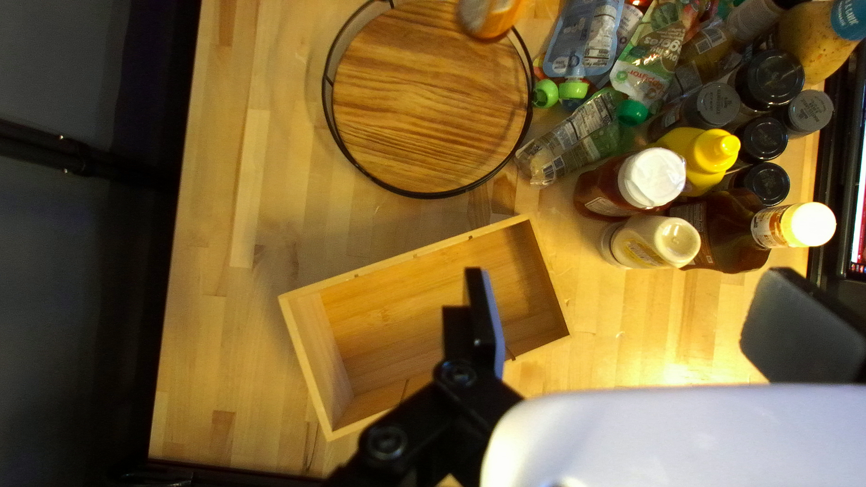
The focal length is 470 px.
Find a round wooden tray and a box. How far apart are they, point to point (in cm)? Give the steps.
Round wooden tray: pixel (431, 107), depth: about 55.1 cm
Box: pixel (365, 315), depth: about 56.2 cm
Offset across the image: about 25.6 cm
Depth offset = 56.2 - 55.1 = 1.1 cm
Distance = sqrt(offset across the image^2 + depth offset^2) = sqrt(25.6^2 + 1.1^2) = 25.6 cm
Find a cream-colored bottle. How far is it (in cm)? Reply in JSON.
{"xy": [651, 242], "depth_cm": 44.0}
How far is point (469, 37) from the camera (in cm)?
55.2
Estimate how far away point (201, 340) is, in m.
0.577
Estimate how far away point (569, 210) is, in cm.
57.1
